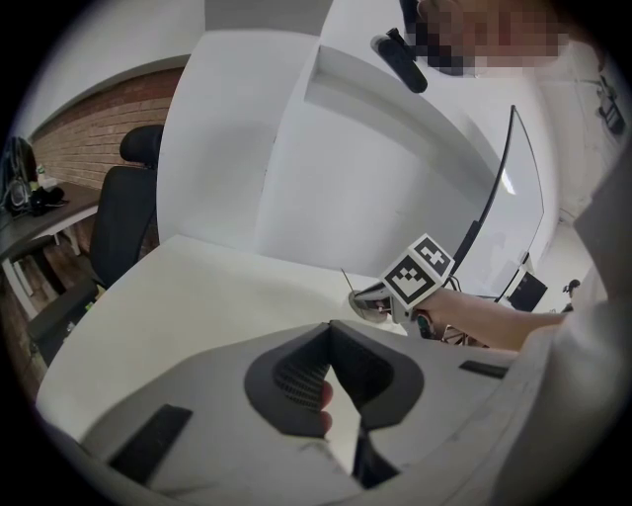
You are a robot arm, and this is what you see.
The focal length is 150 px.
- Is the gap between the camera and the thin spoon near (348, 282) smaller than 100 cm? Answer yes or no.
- Yes.
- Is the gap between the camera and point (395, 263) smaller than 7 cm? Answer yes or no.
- No.
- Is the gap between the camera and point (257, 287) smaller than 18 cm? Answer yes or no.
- No.
